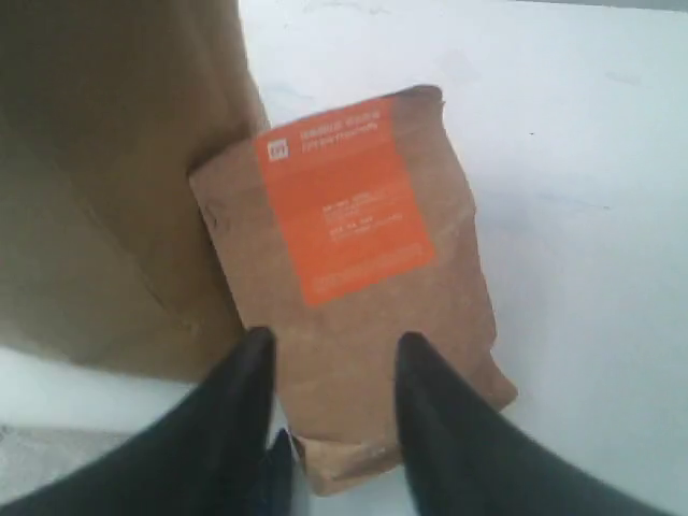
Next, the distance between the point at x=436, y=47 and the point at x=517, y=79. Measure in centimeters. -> around 9.1 centimeters
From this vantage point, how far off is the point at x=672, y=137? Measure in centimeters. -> around 42.6 centimeters
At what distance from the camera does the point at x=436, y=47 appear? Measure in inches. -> around 21.1 inches
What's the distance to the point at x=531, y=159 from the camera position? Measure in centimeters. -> around 43.0 centimeters
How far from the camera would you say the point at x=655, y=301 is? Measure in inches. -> around 13.5 inches
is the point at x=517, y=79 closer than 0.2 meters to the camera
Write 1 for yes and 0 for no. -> 0
